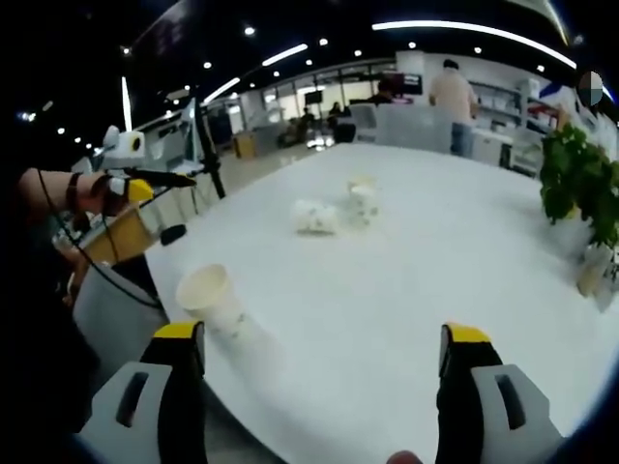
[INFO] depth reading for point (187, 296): 197 mm
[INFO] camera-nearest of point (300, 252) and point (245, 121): point (300, 252)
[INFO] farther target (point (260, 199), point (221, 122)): point (221, 122)
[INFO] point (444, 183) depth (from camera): 572 mm
